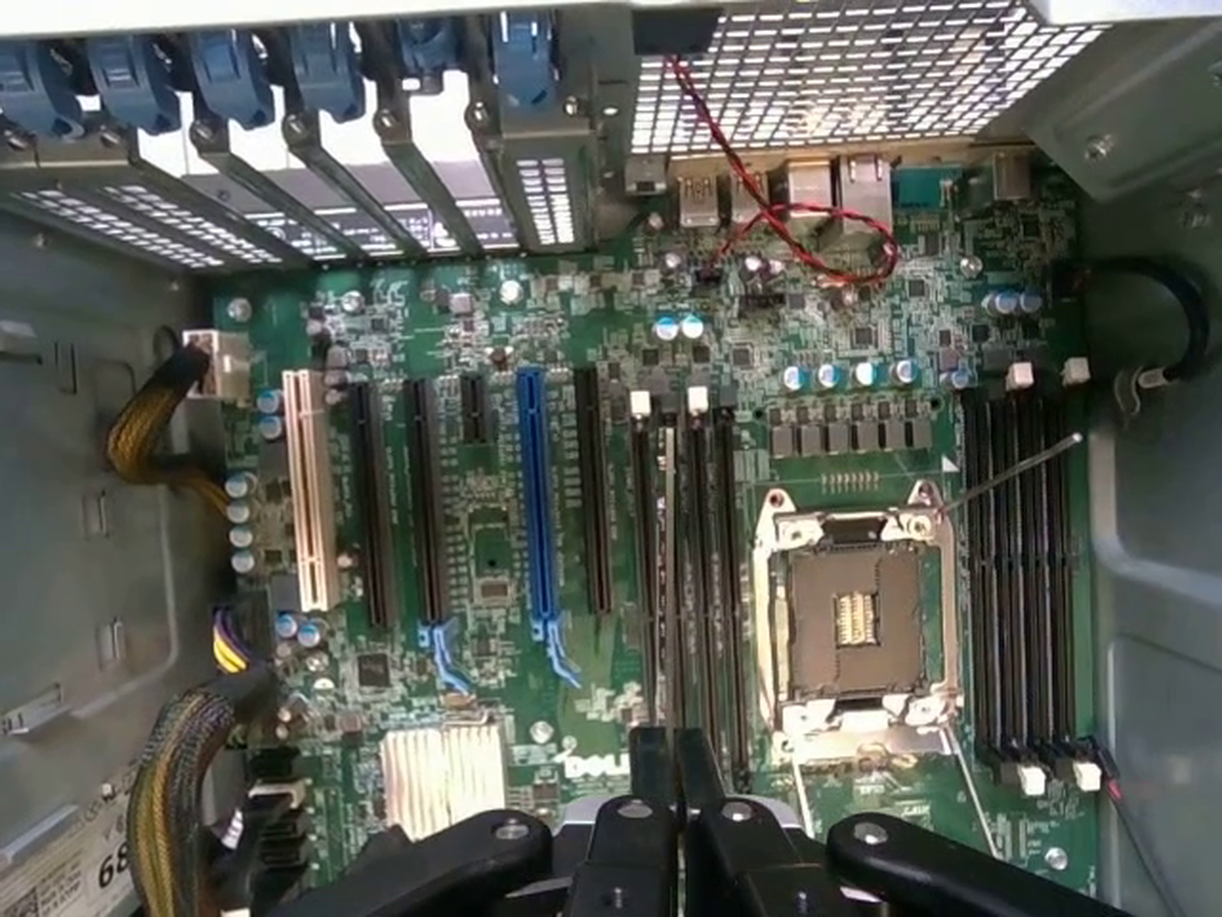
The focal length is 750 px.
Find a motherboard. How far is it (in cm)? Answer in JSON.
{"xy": [562, 501], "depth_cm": 28.1}
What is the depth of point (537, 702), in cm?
28.5
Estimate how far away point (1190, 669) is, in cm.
24.2
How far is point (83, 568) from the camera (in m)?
0.211
